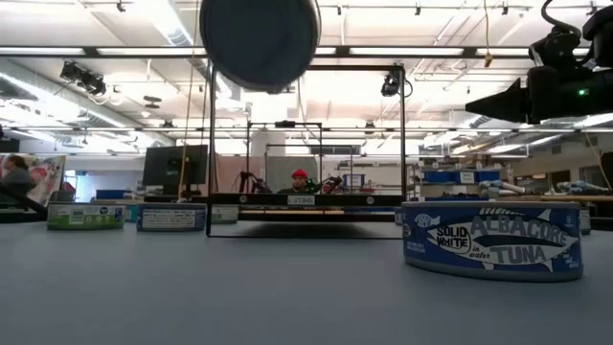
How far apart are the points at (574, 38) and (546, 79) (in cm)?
8.1
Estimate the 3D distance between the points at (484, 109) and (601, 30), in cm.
16.1
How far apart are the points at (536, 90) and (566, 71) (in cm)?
8.1
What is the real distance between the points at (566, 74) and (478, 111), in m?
0.108
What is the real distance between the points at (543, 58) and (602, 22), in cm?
7.9
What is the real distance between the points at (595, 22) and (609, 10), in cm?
1.9
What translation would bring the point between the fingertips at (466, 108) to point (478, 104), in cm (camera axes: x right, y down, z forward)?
0.8, -0.2, -1.8
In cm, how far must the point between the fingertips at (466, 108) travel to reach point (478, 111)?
2.1
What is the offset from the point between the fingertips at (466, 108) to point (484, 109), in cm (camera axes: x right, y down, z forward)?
1.4, 0.6, -2.3
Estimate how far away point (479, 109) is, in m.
0.470
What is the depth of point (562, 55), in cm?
39.4
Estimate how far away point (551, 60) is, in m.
0.410
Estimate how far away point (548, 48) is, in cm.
40.0
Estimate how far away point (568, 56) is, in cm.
40.5
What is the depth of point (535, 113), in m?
0.372
